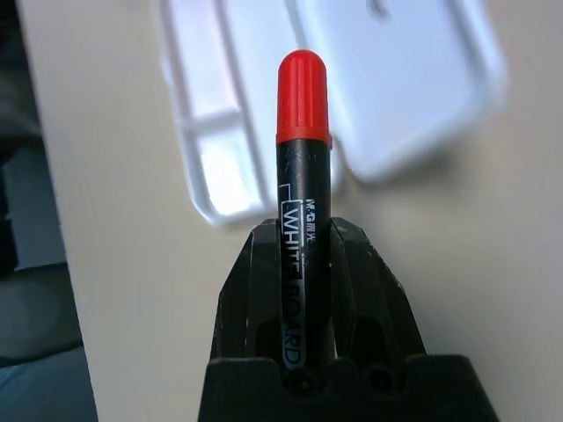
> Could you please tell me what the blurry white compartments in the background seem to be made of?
Probably plastic
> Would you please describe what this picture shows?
A black whiteboard marker with a red cap is held between black gripper fingers above a pale surface with blurry white containers on it.
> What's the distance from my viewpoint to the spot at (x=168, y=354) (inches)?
7.6 in.
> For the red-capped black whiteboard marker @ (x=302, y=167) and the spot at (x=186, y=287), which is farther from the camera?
The spot at (x=186, y=287).
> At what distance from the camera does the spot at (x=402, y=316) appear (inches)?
3.2 in.
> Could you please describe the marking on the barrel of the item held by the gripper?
It has the word "WHITEBOARD" printed along it in light letters.
